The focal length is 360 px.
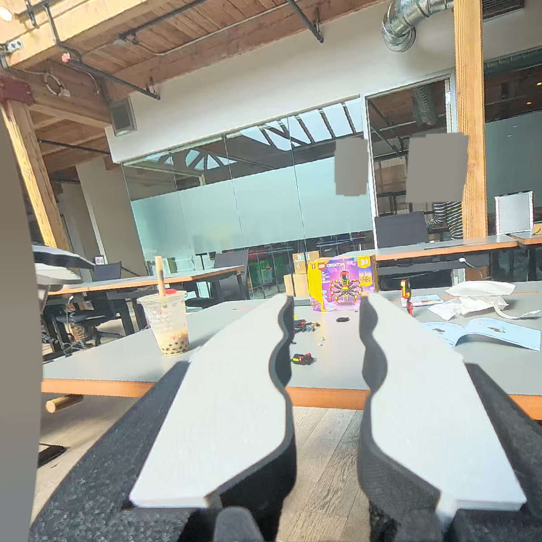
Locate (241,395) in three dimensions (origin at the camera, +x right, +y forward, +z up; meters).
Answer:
(-0.006, 0.081, -0.029)

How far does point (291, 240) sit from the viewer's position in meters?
5.044

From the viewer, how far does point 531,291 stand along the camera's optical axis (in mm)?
821

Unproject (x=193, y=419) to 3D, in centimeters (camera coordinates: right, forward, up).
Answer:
(-1.6, 7.6, -3.2)

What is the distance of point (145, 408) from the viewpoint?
3.16 inches

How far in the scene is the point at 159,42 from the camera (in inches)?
203.14

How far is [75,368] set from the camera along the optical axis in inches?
31.94

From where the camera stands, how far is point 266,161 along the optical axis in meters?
5.050

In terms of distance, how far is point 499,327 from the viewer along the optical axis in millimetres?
538

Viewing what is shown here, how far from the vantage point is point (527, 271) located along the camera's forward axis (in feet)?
6.998

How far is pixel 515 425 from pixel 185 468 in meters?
0.068

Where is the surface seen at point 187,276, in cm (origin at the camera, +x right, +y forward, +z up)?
(-64.6, 307.0, -8.5)

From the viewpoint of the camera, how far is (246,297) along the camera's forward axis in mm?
3836
